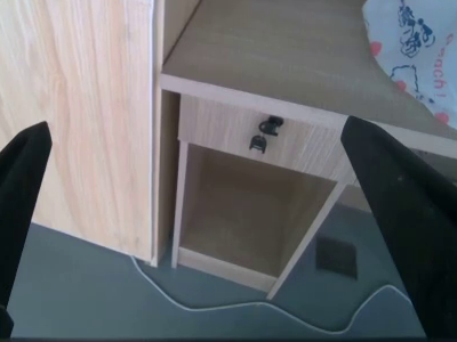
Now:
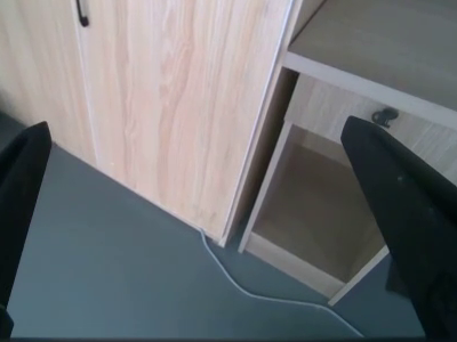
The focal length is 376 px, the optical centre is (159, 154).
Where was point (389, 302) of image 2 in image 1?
[320, 282]
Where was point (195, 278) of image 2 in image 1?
[133, 307]
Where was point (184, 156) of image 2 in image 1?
[90, 189]
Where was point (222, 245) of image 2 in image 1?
[154, 265]
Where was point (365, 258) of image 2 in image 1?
[289, 251]
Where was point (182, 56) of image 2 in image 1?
[56, 90]
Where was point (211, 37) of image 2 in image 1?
[81, 67]
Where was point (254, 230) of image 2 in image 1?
[181, 246]
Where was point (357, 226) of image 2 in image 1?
[278, 216]
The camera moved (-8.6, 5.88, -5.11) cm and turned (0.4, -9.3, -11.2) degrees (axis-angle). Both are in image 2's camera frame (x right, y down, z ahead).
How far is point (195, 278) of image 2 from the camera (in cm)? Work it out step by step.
Match in image 1: (133, 307)
Lens distortion: small
Corrected for the turn = (133, 307) rotated by (-0.4, 9.3, 11.2) degrees = (164, 307)
Disparity in x = 164 - 195 = -31 px
Pixels from centre = 164 - 159 = 5 px
Depth = (focal length × move right - pixels from centre × move ahead) / disparity = (376 × (-8.6) - 5 × (-5.11)) / (-31) = (-3233.6 - (-25.55)) / (-31) = -3208.05 / (-31) = 103.5 cm
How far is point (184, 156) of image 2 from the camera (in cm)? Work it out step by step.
Match in image 1: (90, 189)
Lens distortion: small
Corrected for the turn = (90, 189) rotated by (-0.4, 9.3, 11.2) degrees = (146, 183)
Disparity in x = 146 - 184 = -38 px
Pixels from centre = 146 - 159 = -13 px
Depth = (focal length × move right - pixels from centre × move ahead) / disparity = (376 × (-8.6) - (-13) × (-5.11)) / (-38) = (-3233.6 - 66.43) / (-38) = -3300.03 / (-38) = 86.8 cm
